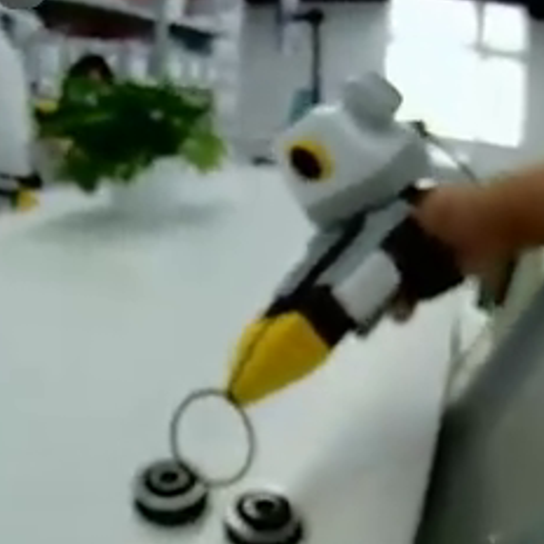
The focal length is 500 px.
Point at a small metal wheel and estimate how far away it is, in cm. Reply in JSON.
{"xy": [172, 498], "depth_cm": 26.5}
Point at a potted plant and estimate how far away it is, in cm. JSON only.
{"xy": [118, 130], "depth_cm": 83.2}
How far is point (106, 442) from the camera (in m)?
0.336
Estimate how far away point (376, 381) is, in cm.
41.1
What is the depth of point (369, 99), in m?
0.234
